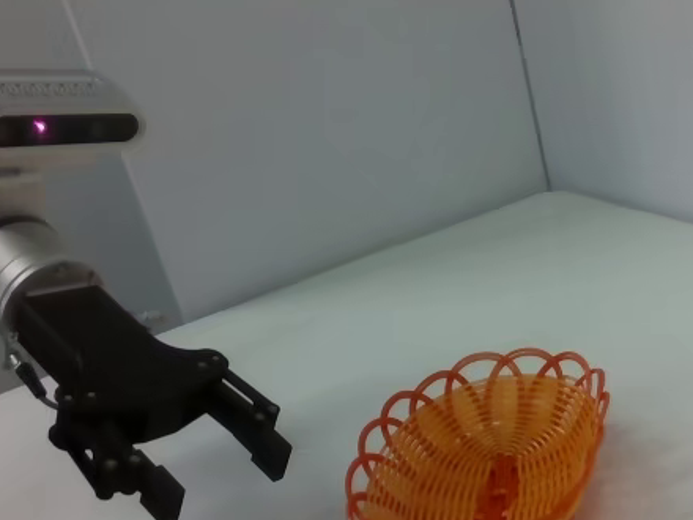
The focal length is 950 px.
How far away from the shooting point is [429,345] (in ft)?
2.28

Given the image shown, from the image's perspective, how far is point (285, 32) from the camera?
0.88 m

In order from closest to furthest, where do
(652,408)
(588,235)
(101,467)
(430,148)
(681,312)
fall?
1. (101,467)
2. (652,408)
3. (681,312)
4. (588,235)
5. (430,148)

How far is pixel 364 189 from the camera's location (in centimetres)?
94.2

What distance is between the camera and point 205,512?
0.56 meters

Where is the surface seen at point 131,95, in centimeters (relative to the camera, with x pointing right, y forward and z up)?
(-18.9, 86.5, 14.5)

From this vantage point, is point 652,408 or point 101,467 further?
point 652,408

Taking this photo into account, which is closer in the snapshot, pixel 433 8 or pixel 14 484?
pixel 14 484

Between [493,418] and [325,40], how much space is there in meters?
0.48

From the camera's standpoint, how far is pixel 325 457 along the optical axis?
0.58m

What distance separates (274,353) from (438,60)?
34.7 cm

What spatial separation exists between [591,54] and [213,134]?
0.35 meters

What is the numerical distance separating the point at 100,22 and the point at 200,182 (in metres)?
0.16

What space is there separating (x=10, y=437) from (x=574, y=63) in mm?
575

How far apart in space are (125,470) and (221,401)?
6.0cm

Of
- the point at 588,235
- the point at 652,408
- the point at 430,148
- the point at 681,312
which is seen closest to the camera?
the point at 652,408

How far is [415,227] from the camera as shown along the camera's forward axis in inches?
38.04

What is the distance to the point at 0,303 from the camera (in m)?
0.47

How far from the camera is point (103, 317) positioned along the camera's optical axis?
1.523 ft

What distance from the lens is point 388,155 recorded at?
939mm

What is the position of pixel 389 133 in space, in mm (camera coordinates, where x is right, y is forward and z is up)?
(42, 934, 124)

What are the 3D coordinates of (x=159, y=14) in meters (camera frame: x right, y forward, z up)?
(-0.161, 0.852, 0.212)

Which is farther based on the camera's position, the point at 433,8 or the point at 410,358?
the point at 433,8
